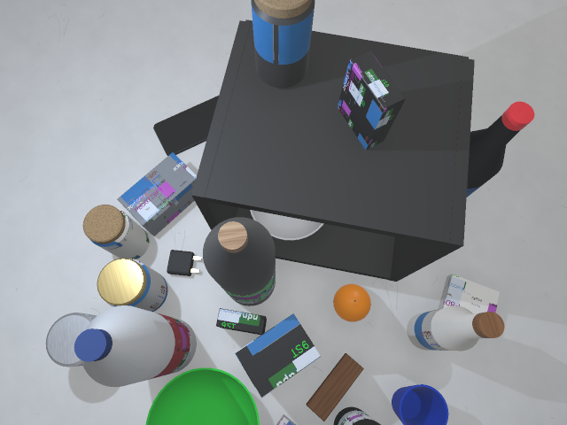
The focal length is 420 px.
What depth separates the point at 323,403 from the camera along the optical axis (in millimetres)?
651

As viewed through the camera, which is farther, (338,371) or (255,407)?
(338,371)

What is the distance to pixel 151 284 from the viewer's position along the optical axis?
2.041 feet

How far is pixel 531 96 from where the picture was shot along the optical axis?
851mm

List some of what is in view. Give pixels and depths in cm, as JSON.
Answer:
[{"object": "bottle", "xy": [134, 346], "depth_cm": 43.9}, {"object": "box", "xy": [160, 194], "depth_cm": 69.7}]

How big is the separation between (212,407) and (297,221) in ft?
1.095

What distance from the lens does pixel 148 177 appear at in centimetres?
70.6

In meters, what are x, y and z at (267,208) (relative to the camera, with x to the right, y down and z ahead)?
(-0.019, -0.005, 0.479)

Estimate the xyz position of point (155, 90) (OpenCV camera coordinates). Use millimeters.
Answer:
(-258, -246, 840)

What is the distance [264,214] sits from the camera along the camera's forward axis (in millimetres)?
737

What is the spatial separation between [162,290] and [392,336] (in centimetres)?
39.1

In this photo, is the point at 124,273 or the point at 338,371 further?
the point at 338,371

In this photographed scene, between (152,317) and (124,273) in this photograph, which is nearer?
(152,317)

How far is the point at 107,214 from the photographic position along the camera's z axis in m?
0.620

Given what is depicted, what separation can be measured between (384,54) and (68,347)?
59.0 cm

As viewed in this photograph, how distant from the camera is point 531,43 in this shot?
89.0 centimetres

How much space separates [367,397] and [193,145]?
21.28 inches

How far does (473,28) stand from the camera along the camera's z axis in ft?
2.953
